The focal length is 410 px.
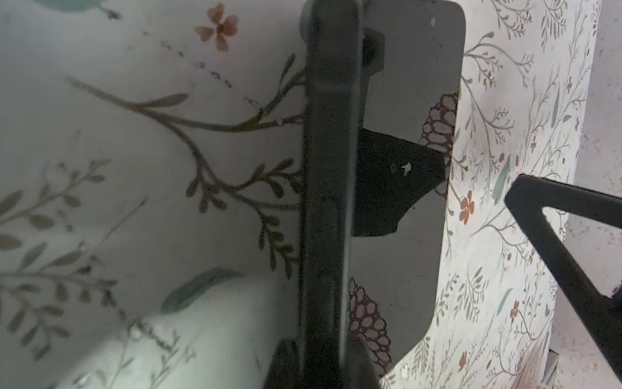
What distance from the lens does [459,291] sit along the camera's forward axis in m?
0.255

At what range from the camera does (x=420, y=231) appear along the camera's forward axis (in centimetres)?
17.5

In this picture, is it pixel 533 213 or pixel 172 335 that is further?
pixel 533 213

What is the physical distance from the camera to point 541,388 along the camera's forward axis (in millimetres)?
497

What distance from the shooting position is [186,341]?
11.8cm

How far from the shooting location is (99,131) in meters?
0.087

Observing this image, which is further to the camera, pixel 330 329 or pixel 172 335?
pixel 172 335

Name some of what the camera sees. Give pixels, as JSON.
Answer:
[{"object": "held phone", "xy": [330, 175]}]

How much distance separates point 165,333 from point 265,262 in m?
0.033

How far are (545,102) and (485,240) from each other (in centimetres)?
11.8

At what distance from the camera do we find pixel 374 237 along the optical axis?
156 millimetres

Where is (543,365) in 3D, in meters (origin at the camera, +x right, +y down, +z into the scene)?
(0.259, 0.174, 0.485)

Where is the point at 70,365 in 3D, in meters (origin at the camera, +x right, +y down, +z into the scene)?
(-0.052, 0.034, 0.098)

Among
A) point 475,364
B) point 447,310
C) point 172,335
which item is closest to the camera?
point 172,335

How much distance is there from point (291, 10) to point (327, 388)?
8.8cm

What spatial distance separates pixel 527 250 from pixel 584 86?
6.52 inches

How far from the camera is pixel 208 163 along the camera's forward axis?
108 mm

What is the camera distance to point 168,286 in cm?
10.9
